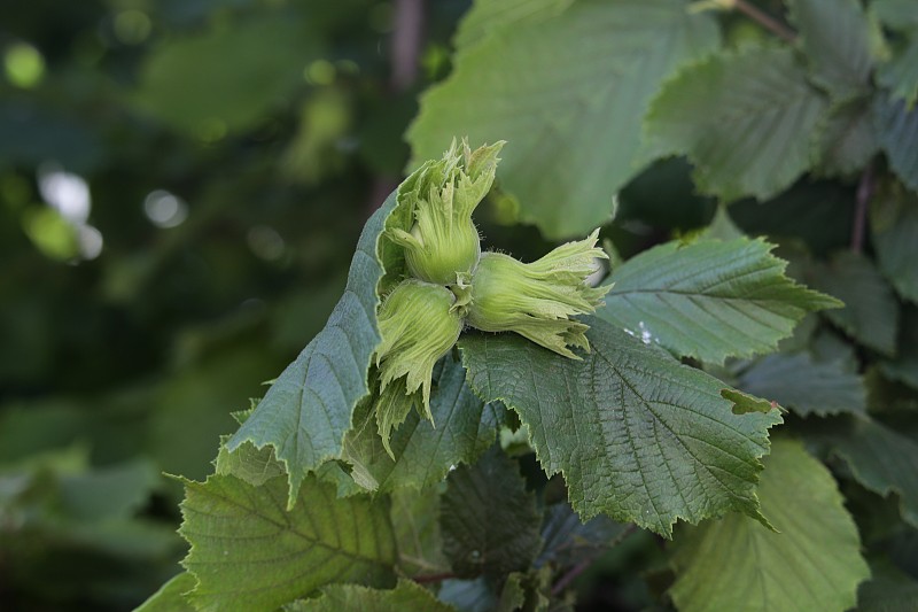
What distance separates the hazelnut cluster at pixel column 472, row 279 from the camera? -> Approx. 15.4 inches.
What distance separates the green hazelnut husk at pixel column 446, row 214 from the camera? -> Approx. 15.0 inches.
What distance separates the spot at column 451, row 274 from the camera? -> Approx. 15.3 inches.
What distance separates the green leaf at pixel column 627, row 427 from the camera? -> Approx. 15.5 inches.
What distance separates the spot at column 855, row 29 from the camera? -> Approx. 22.6 inches.
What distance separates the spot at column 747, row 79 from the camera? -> Approx. 22.1 inches.
